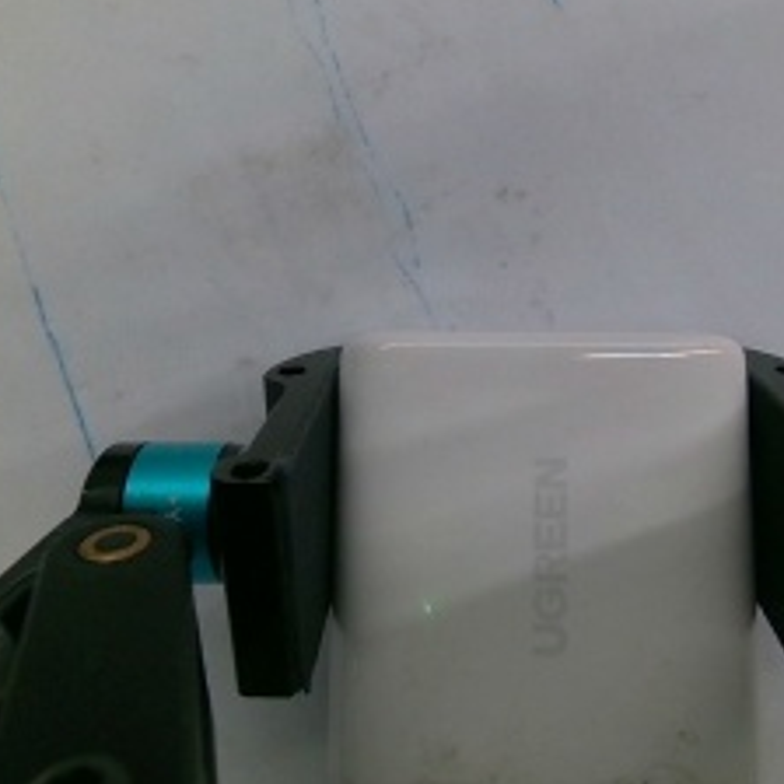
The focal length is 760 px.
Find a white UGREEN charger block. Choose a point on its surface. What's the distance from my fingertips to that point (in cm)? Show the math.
Where the fingertips would meet: pixel (534, 442), depth ≈ 11.2 cm
White UGREEN charger block: pixel (544, 673), depth ≈ 8.2 cm
Ahead = object depth - fingertip depth = 8.2 - 11.2 = -3.0 cm
Right of the fingertips ≈ -0.2 cm
Down from the fingertips ≈ 2.3 cm
Straight-line distance = sqrt(ahead^2 + right^2 + down^2) = sqrt((-3.0)^2 + (-0.2)^2 + 2.3^2) = 3.8 cm
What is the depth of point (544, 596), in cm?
8.2
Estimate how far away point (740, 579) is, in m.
0.083
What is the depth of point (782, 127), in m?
0.115
